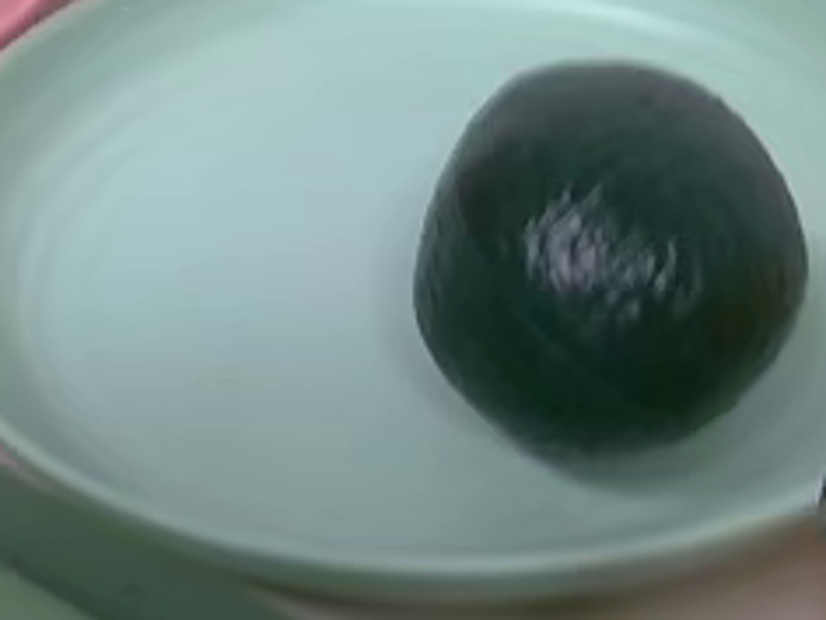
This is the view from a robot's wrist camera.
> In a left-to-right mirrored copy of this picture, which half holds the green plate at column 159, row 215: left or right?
Right
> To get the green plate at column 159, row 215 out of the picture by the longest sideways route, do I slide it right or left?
Right
